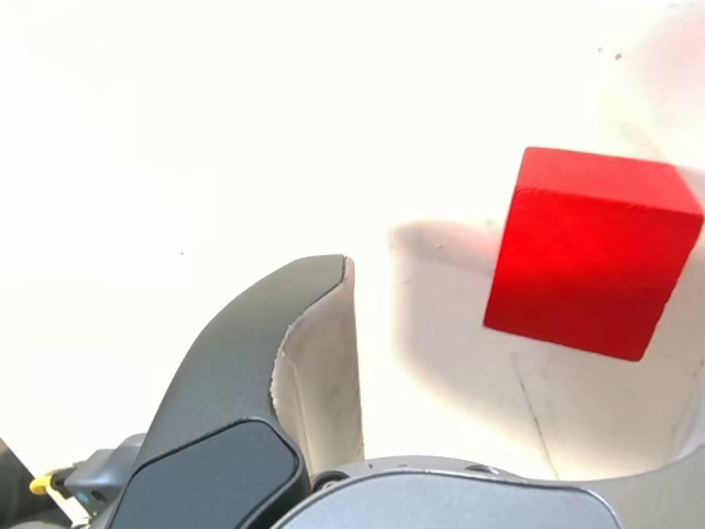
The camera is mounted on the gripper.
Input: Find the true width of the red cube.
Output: 40mm
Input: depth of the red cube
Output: 114mm
